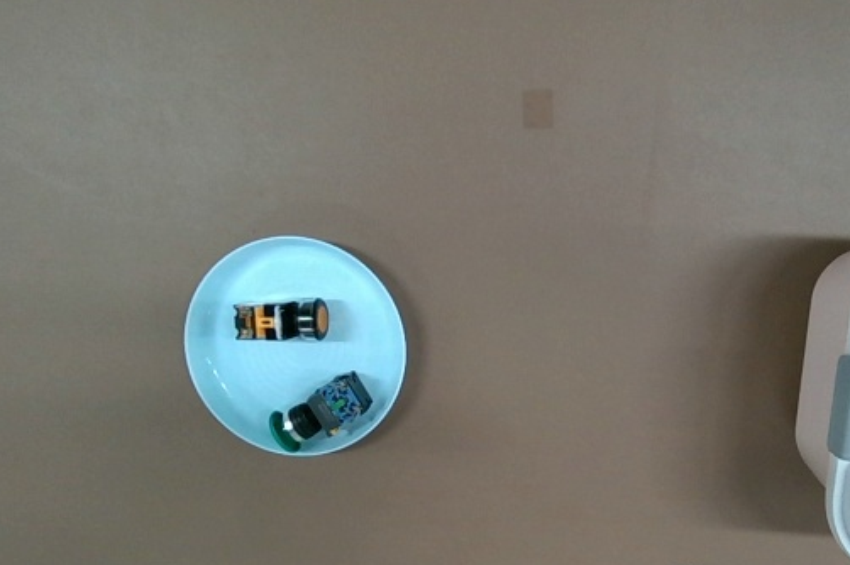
the blue plate located at (217, 374) width	188 mm
distance from the blue plate located at (217, 374) to the switch located at (283, 318)	98 mm
